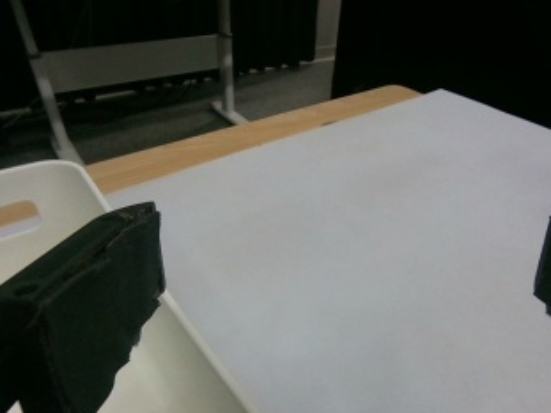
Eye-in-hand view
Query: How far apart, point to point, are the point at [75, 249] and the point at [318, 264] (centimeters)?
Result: 25.2 cm
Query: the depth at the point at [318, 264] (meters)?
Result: 0.310 m
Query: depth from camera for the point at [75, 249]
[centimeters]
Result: 7.2 cm
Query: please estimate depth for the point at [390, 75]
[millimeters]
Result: 1355 mm
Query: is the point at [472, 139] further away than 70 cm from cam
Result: no
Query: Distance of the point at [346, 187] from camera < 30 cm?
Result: no
